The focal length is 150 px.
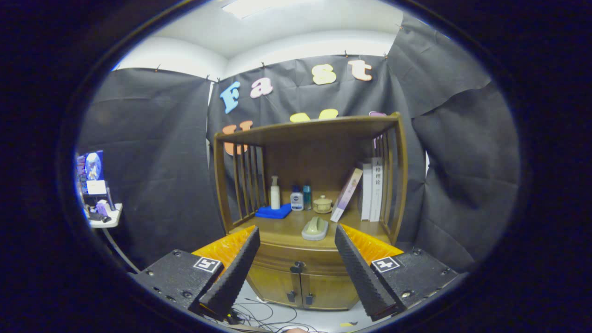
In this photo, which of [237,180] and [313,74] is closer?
[237,180]

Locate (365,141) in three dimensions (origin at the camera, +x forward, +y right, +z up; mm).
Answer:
(628, 317, 135)

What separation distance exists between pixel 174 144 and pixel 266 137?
1012mm

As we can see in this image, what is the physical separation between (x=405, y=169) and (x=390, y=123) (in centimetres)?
14.2

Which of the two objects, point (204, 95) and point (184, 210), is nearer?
point (184, 210)

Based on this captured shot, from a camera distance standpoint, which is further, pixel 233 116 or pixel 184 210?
pixel 233 116

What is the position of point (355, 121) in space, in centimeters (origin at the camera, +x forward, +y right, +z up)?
(32.9, 14.5, 12.6)

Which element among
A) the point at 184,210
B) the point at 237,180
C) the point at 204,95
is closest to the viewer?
the point at 237,180

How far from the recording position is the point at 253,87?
1.177 m

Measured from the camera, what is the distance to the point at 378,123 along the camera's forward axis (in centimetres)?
33.7

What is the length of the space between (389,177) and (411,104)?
81.3 cm

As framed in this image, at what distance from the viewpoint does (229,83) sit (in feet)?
4.092

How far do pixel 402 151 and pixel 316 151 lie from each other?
444mm

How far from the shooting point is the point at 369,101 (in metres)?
0.893

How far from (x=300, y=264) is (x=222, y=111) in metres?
1.512

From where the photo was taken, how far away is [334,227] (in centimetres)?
47.6

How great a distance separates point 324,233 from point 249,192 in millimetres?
393

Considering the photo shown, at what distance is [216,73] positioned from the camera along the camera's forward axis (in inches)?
51.38

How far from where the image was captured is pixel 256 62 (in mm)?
1234

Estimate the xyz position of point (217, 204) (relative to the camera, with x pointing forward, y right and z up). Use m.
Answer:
(1.239, -0.749, -0.409)

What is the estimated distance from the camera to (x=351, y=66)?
90.6 cm

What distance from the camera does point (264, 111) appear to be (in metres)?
1.133

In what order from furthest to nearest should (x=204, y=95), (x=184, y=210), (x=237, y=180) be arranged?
1. (x=204, y=95)
2. (x=184, y=210)
3. (x=237, y=180)
